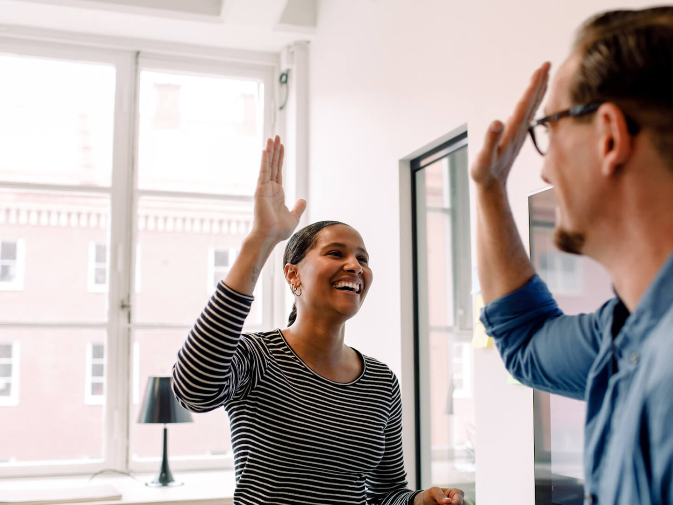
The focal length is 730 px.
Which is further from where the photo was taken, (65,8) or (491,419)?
(65,8)

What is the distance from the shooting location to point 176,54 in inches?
187

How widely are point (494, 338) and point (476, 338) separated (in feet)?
4.34

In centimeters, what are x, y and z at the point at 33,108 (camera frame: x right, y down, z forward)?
(-187, -89, 454)

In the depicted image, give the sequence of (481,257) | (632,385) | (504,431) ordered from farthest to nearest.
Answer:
(504,431), (481,257), (632,385)

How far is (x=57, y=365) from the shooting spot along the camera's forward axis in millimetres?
4355

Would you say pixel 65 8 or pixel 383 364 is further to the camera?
pixel 65 8

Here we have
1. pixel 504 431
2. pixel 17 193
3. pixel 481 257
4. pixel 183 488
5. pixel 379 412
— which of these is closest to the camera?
pixel 481 257

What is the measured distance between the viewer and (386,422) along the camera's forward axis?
173 centimetres

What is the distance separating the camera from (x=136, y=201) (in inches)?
180

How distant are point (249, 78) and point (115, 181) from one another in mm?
1121

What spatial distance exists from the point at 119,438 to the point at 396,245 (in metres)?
2.25

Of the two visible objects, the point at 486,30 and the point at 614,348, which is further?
the point at 486,30

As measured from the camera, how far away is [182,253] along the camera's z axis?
4.62 m

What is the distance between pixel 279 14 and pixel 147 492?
2681 millimetres

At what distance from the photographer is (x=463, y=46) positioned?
2546 mm

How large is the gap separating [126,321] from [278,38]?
1.98 meters

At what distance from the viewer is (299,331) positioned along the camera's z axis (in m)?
1.76

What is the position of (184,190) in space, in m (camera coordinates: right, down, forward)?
(-0.98, -0.40, 4.71)

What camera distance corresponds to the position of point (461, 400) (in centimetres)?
266

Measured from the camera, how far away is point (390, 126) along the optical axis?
3.23 meters

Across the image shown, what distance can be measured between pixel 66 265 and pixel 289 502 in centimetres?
330

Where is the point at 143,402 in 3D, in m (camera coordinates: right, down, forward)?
(-0.99, 0.77, 3.77)
